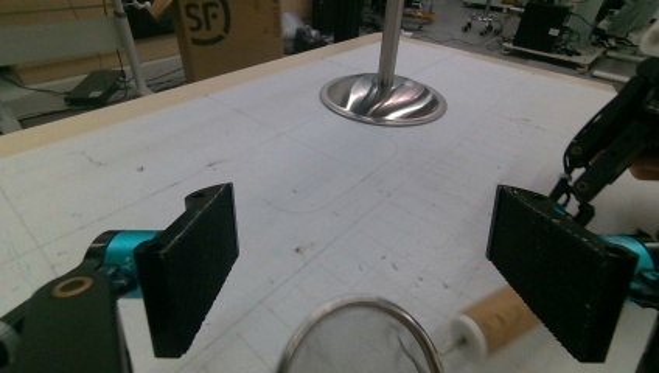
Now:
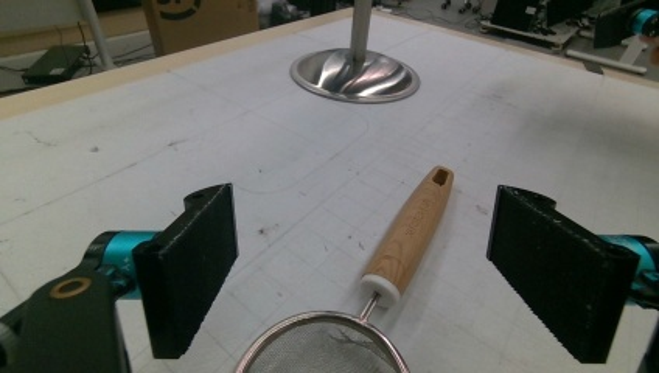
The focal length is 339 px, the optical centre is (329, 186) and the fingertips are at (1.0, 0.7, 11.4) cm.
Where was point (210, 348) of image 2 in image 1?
[252, 362]
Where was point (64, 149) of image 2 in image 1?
[113, 169]
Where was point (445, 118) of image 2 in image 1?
[473, 141]
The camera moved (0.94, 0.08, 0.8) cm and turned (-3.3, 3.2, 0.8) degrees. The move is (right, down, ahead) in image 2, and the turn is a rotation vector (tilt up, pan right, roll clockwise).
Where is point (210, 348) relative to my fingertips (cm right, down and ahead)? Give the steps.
Same point in image 1: (252, 362)
Lens distortion: small
Corrected for the turn = (252, 362) rotated by (3.3, -3.2, -0.8) degrees = (237, 341)
Parallax in x = 237 - 210 = 27 px
Pixels from centre = 237 - 329 = -92 px
Depth = (focal length · move right - pixels from centre · move ahead) / parallax = (339 · 0.94 - (-92) · 0.8) / 27 = (318.66 - (-73.6)) / 27 = 392.26 / 27 = 14.5 cm
Right of the camera = (x - centre x) · depth / focal length = (210 - 329) · 14.5 / 339 = -5.1 cm
Down from the camera = (y - centre y) · depth / focal length = (348 - 186) · 14.5 / 339 = 6.9 cm
Offset = (right, down, depth) - fingertips = (-5.1, 6.9, 14.5) - (1.0, 0.7, 11.4) = (-6.1, 6.2, 3.1) cm
Between the fingers? no
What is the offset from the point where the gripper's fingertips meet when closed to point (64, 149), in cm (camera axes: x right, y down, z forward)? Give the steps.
Same point in image 1: (113, 169)
Lens distortion: small
Corrected for the turn = (113, 169) rotated by (3.3, -3.2, -0.8) degrees = (84, 152)
Parallax in x = 84 - 64 = 20 px
Pixels from centre = 84 - 329 = -245 px
Depth = (focal length · move right - pixels from centre · move ahead) / parallax = (339 · 0.94 - (-245) · 0.8) / 20 = (318.66 - (-196)) / 20 = 514.66 / 20 = 25.7 cm
Right of the camera ≈ -20.4 cm
Down from the camera ≈ -2.8 cm
Offset = (right, down, depth) - fingertips = (-20.4, -2.8, 25.7) - (1.0, 0.7, 11.4) = (-21.4, -3.5, 14.3) cm
Between the fingers? no
